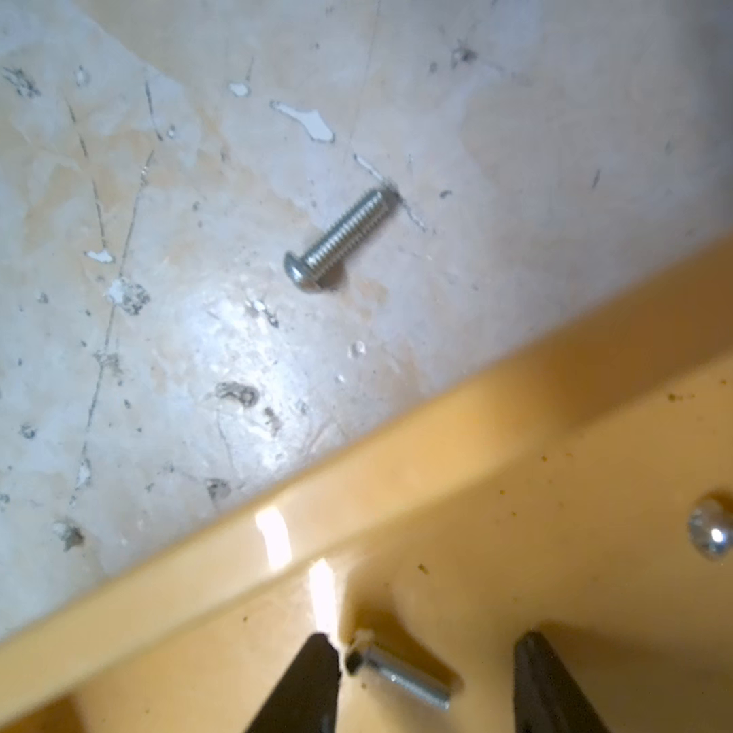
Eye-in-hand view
the tiny silvery metal screw @ [344, 236] along-axis offset from the fingertips: 0.033 m
the tiny silvery metal screw @ [344, 236] left or right of hand: left
